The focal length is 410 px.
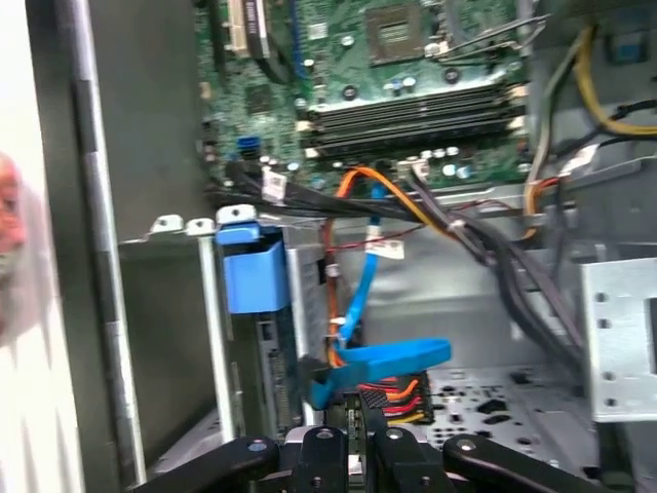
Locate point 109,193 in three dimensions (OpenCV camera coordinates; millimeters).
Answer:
(-97, -26, 182)

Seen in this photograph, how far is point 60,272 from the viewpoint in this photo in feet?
0.587

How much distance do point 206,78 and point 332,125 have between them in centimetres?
11.3

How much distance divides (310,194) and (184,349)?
13.0 centimetres

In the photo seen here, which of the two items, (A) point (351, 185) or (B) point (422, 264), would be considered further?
(B) point (422, 264)

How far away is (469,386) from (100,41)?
12.53 inches

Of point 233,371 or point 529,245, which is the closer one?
point 233,371

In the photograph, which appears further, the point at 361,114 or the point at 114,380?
the point at 361,114

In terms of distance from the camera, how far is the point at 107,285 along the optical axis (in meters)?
0.181

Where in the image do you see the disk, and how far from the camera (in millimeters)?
(252, 278), 181 millimeters

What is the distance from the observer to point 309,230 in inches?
9.43

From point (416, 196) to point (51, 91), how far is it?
0.198 metres

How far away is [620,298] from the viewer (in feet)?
0.493

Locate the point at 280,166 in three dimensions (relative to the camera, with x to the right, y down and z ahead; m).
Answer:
(-0.035, -0.066, 0.319)

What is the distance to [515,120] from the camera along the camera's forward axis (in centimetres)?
27.0

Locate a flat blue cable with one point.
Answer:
(385, 357)

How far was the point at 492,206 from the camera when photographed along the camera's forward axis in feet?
0.984

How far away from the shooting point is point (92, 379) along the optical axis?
0.586 ft

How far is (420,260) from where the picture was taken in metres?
0.323
